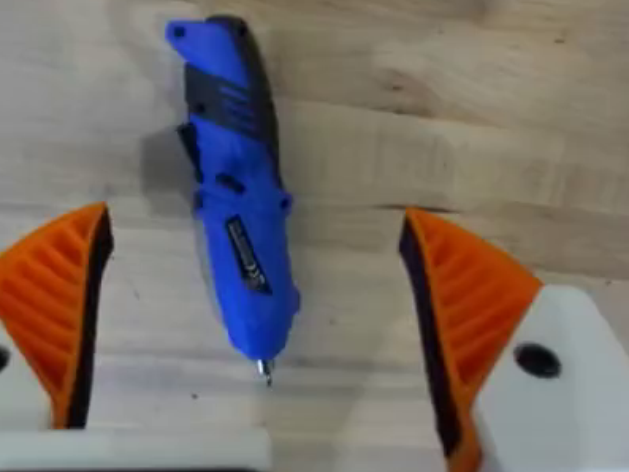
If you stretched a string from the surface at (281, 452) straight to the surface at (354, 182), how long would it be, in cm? The segment joining the surface at (281, 452) and the surface at (354, 182) has a length of 19.8 cm.
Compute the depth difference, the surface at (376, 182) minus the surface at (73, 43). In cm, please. With the surface at (73, 43) set to zero depth, the surface at (376, 182) sits at 6.2 cm.
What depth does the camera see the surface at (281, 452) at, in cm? The depth of the surface at (281, 452) is 41.7 cm.
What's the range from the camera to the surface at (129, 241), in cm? Seen from the camera, the surface at (129, 241) lies at a depth of 35.3 cm.
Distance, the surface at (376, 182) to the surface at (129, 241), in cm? The surface at (376, 182) and the surface at (129, 241) sit about 16.1 cm from each other.
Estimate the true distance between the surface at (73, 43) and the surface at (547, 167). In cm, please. The distance from the surface at (73, 43) to the surface at (547, 167) is 30.7 cm.
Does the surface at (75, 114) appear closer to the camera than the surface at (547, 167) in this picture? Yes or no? Yes
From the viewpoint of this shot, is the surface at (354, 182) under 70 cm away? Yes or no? Yes
